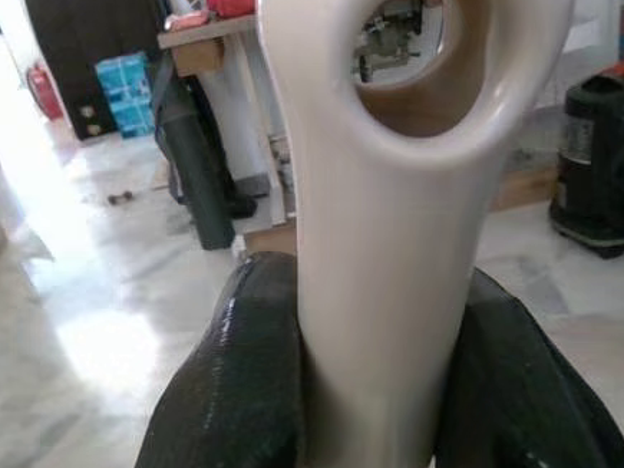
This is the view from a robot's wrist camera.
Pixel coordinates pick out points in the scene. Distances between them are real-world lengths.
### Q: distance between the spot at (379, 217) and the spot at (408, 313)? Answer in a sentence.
The straight-line distance between the spot at (379, 217) and the spot at (408, 313) is 0.012 m.

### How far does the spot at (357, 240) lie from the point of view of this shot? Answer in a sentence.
The spot at (357, 240) appears at a camera distance of 0.061 m.

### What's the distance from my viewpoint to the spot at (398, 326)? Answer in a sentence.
In this image, the depth of the spot at (398, 326) is roughly 0.065 m.

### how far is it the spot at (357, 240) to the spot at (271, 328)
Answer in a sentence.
The distance from the spot at (357, 240) to the spot at (271, 328) is 0.015 m.

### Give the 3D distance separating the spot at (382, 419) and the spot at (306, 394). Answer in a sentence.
The spot at (306, 394) lies at a distance from the spot at (382, 419) of about 0.011 m.

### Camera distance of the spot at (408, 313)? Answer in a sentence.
The distance between the camera and the spot at (408, 313) comes out to 0.065 m.

